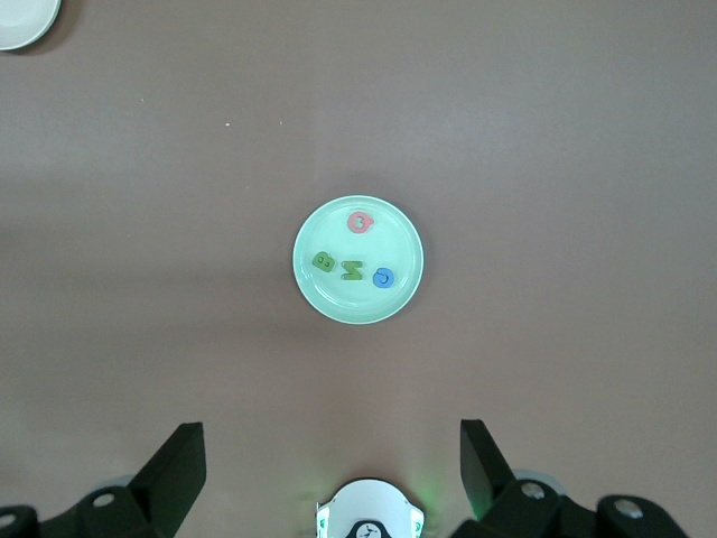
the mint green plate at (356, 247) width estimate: 19.8 centimetres
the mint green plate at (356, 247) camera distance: 67.6 centimetres
